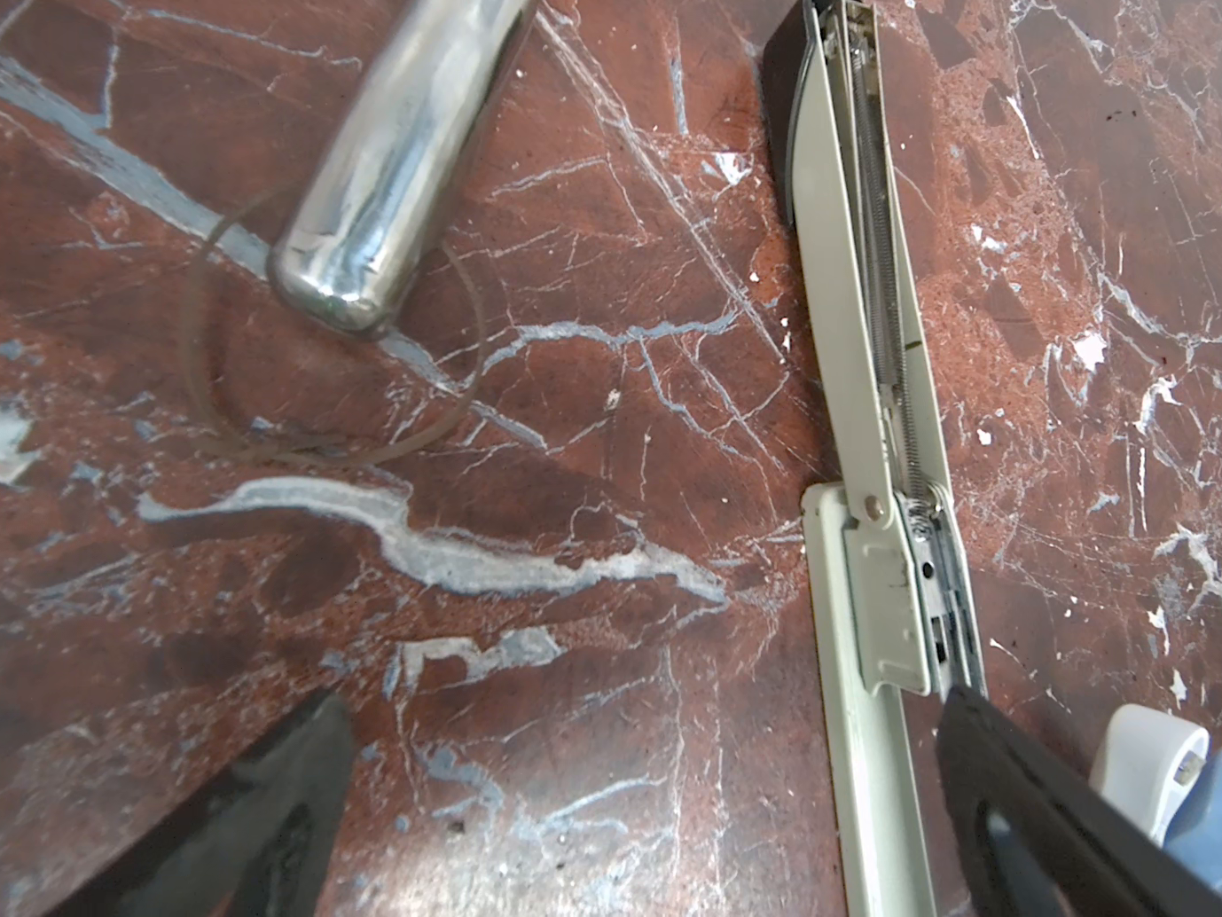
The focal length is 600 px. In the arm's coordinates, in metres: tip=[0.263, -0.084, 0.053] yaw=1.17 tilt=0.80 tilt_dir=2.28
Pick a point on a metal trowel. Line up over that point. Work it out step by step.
Metal trowel: pixel (357, 239)
Where the gripper would land: (551, 669)
Offset right in the picture: about -0.047 m
Offset up in the picture: about 0.078 m
Picture right, in the arm's axes = (cos(yaw), sin(yaw)) = (cos(1.17), sin(1.17)) = (0.390, 0.921)
Picture up, in the arm's axes = (-sin(yaw), cos(yaw)) = (-0.921, 0.390)
Move = offset right * picture right + offset up * picture up = -0.047 * (0.390, 0.921) + 0.078 * (-0.921, 0.390) = (-0.090, -0.013) m
Target = tip + move = (0.263, -0.084) + (-0.090, -0.013) = (0.173, -0.097) m
Length of the move = sqrt((-0.090)^2 + (-0.013)^2) = 0.091 m
Already lined up (within 0.02 m)? 0.091 >= 0.02, so no
